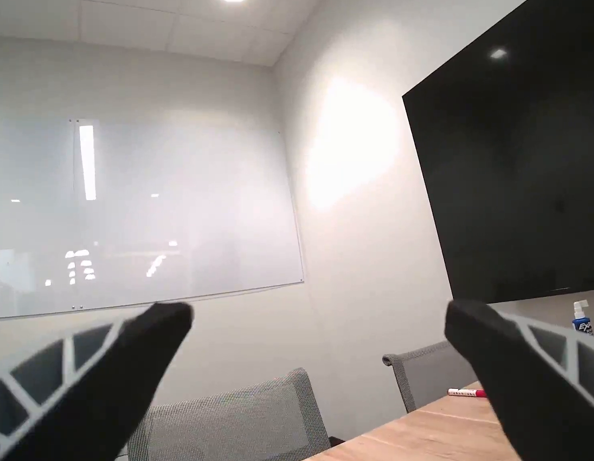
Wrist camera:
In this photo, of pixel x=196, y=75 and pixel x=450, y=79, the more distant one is pixel x=196, y=75.
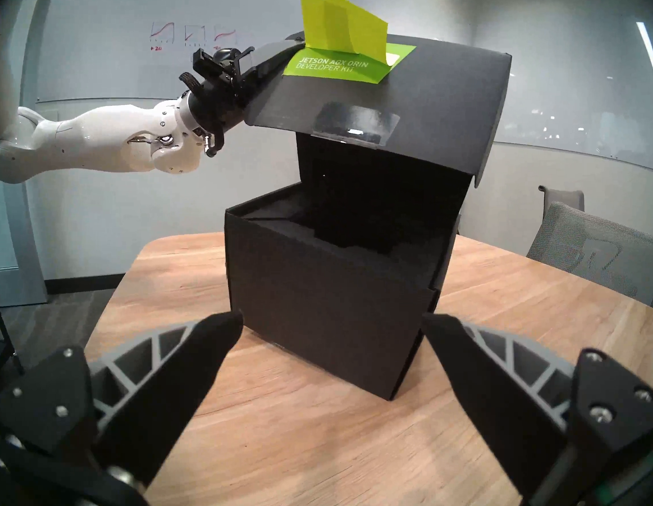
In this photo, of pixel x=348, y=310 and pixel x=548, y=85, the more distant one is pixel x=548, y=85.
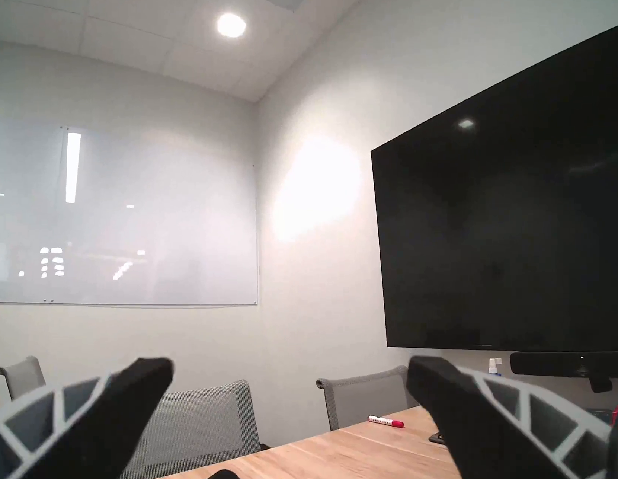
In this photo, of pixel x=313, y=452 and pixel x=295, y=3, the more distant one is pixel x=295, y=3.
